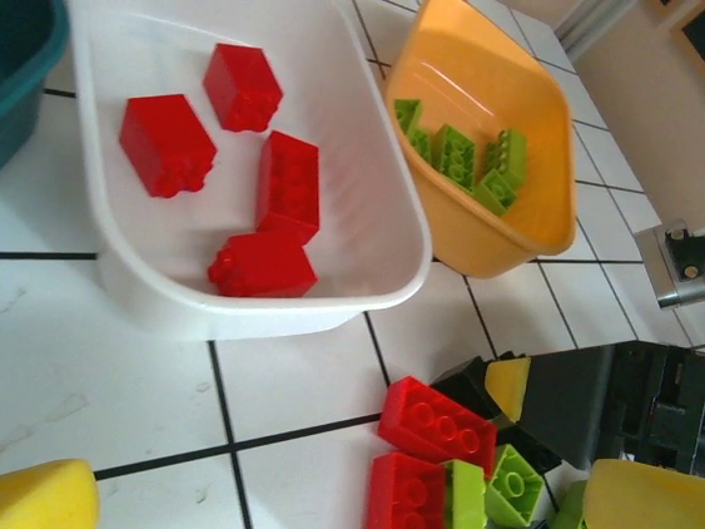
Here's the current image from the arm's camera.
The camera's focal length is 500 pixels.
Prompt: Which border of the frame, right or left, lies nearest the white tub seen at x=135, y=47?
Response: Left

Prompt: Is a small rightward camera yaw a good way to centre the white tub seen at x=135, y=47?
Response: No

